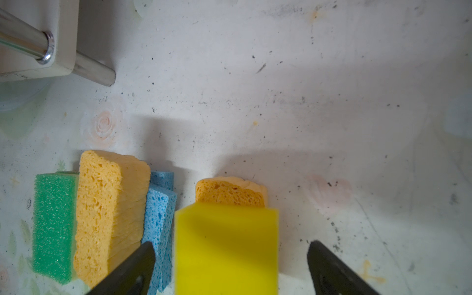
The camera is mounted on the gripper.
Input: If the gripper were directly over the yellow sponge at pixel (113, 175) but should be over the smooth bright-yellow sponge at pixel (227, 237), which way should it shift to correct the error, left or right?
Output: Right.
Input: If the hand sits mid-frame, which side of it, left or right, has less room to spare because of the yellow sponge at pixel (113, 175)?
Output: Left.
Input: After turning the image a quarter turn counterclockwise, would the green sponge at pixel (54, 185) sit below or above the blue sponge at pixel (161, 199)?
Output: Below.
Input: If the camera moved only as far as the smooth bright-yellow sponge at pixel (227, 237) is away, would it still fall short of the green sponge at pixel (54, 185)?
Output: Yes.
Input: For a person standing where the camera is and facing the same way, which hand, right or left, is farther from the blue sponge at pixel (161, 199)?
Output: Right.
